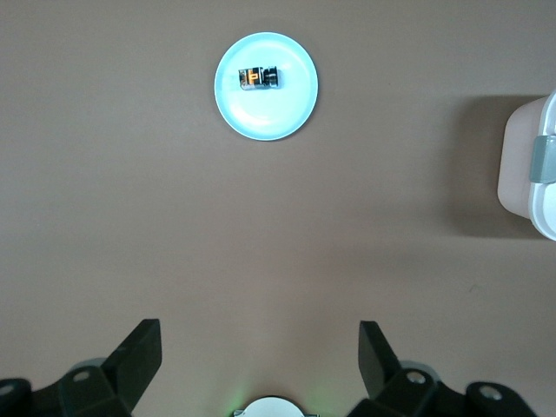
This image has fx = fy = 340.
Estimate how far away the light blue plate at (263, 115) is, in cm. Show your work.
True size ≈ 18.6 cm
Opposite edges: (266, 32), (266, 140)
Apparent size = 140 - 32 = 108 px
Distance from the camera = focal length · true size / apparent size = 340 · 18.6 / 108 = 58.6 cm
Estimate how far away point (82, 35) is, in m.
0.620
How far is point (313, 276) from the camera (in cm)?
66.9
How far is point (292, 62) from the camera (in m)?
0.595
